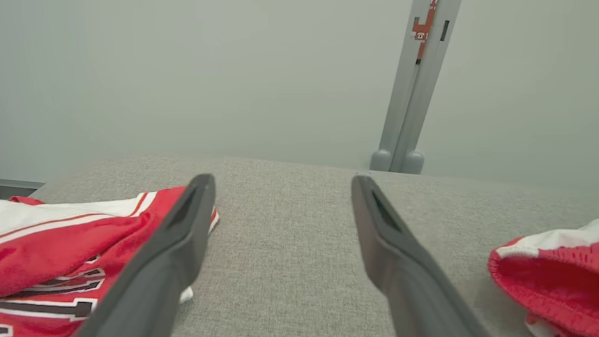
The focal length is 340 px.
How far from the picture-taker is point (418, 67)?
64.3cm

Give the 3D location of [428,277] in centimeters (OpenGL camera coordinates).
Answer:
(2.7, -2.2, -7.2)

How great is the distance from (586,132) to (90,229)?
0.856 meters

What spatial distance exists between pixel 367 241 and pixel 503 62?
679mm

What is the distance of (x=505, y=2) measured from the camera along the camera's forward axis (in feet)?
1.916

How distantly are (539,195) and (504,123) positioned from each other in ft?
1.143

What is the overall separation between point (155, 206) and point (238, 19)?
43.4 cm

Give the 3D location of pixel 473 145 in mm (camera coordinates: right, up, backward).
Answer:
(350, 46, -713)

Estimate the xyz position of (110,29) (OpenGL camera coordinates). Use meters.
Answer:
(-0.348, 0.258, -0.594)

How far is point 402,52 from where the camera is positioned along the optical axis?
2.046 ft

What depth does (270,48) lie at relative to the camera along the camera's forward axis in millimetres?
616

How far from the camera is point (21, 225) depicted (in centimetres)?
19.5

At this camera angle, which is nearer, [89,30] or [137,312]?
[137,312]

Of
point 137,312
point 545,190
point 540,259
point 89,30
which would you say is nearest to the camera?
point 137,312

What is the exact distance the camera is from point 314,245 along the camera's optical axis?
0.873ft

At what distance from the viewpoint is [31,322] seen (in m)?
0.156

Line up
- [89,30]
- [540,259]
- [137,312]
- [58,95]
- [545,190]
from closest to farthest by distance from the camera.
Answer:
[137,312] → [540,259] → [545,190] → [89,30] → [58,95]

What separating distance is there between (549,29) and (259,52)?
499 millimetres

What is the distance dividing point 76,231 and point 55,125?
2.116ft

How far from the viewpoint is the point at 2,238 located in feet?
0.565

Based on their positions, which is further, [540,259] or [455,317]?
[540,259]

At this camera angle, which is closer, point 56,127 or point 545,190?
point 545,190

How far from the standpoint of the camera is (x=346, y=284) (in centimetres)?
23.6
